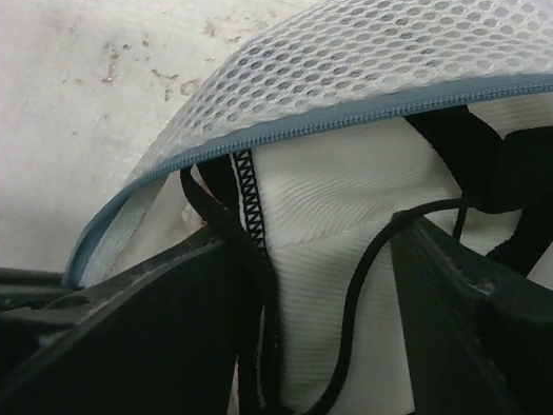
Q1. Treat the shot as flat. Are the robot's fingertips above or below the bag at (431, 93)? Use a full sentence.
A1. The robot's fingertips appear below the bag at (431, 93) in the shot.

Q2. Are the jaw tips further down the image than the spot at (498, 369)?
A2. No.

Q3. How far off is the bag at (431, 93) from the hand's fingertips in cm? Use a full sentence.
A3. The distance from the fingertips to the bag is 5.9 cm.

